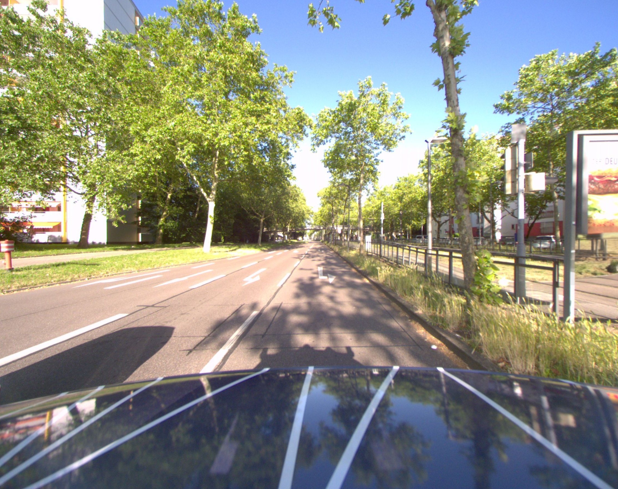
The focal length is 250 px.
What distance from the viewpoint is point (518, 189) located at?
5555 mm

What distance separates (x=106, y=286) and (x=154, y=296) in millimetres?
3553

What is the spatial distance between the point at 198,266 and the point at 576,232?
55.3 ft

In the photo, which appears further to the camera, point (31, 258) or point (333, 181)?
point (333, 181)

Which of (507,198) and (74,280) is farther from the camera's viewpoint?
(74,280)

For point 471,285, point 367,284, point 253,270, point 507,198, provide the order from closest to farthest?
point 471,285 → point 507,198 → point 367,284 → point 253,270

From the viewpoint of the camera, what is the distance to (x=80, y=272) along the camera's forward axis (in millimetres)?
11444

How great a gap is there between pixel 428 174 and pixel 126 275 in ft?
46.0

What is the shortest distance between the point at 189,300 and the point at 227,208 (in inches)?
1719

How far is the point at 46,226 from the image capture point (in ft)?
109

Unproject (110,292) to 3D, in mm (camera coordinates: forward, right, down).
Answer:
(8744, -6885, 1643)

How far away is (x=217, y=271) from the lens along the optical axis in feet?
45.3

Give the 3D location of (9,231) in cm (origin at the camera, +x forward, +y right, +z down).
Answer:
(1747, -2071, -92)

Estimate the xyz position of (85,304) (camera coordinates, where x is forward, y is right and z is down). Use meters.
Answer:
(7.27, -6.42, 1.70)

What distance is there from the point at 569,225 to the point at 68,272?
16.2m

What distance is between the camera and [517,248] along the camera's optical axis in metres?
5.47

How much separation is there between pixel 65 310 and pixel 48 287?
4.19 m

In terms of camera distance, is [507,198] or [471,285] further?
[507,198]

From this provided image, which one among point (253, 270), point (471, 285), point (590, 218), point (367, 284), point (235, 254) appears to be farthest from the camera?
point (235, 254)

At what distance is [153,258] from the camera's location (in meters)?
17.3

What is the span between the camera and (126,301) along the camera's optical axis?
7.40 metres

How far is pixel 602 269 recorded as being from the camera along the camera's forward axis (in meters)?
3.16

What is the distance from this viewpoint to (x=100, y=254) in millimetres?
18254
